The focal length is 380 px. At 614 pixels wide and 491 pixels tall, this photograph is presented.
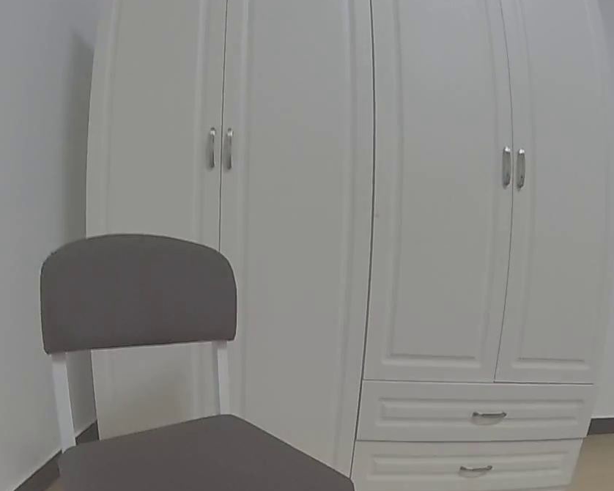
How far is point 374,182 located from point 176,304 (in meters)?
0.605

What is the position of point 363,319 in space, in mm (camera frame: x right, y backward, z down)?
(154, -1004, 194)

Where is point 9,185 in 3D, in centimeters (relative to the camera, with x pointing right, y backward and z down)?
(-82.4, -90.0, -21.5)

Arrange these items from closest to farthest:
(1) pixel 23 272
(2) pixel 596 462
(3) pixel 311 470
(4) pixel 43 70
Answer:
(3) pixel 311 470, (1) pixel 23 272, (4) pixel 43 70, (2) pixel 596 462

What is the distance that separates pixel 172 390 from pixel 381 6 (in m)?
1.244

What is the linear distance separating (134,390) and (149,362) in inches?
4.11

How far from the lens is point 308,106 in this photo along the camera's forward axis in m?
1.018

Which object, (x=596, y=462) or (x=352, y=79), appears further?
(x=596, y=462)

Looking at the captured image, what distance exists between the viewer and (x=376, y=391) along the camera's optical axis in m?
0.996

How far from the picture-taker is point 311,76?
1.020 m

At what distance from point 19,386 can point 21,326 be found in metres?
0.181

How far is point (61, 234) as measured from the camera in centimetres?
115.8

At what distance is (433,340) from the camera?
1.010 metres

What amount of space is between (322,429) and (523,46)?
1.276 m

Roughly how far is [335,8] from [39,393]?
4.739 ft

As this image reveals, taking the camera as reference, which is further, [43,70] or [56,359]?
[43,70]

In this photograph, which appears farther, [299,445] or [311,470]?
[299,445]

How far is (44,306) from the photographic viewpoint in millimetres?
525

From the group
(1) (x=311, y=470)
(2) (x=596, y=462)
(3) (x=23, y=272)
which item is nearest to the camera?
(1) (x=311, y=470)

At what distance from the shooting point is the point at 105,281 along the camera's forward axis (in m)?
0.592

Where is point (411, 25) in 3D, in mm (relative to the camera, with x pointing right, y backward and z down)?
(300, -1035, -628)

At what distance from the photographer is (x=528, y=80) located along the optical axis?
1.042 metres

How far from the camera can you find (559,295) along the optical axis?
1027mm
